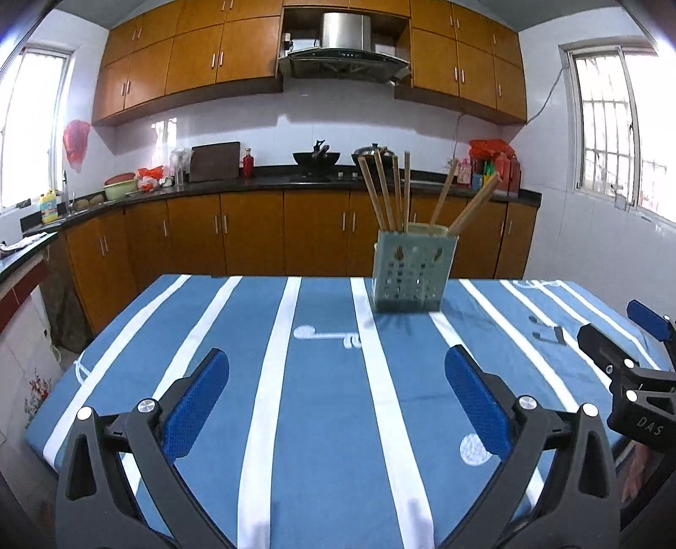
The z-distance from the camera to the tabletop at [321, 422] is 0.24 m.
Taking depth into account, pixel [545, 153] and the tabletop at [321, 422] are 2.32 m apart.
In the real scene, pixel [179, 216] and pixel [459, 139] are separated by 2.26 m, point to point.
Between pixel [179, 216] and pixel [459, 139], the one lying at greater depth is pixel [459, 139].
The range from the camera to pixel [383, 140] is 1.86 m.
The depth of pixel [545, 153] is 1.41 m.
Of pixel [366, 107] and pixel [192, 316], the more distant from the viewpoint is pixel [366, 107].
